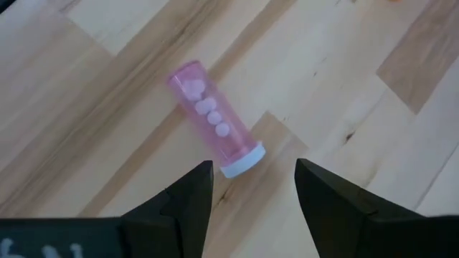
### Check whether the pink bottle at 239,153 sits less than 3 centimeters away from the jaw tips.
Yep.

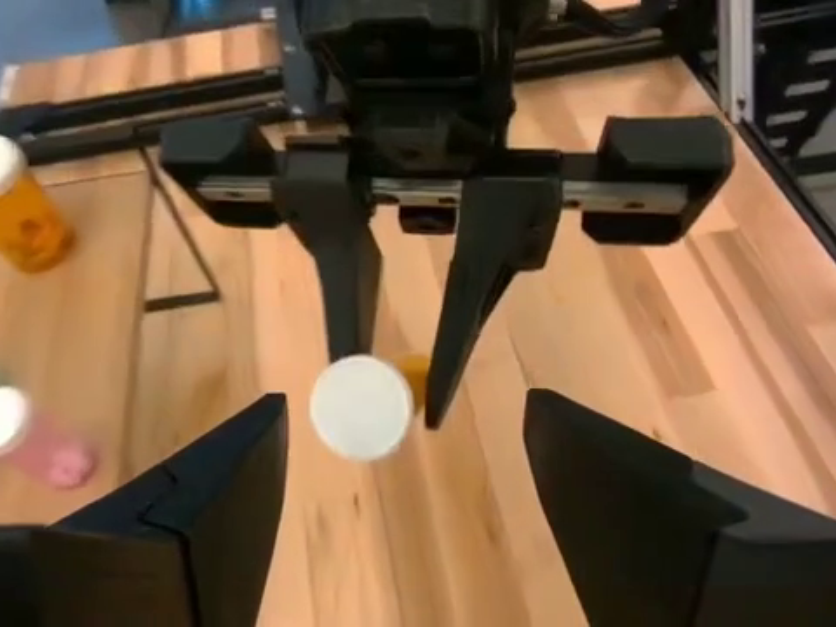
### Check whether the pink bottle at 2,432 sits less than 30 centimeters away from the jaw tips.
Yep.

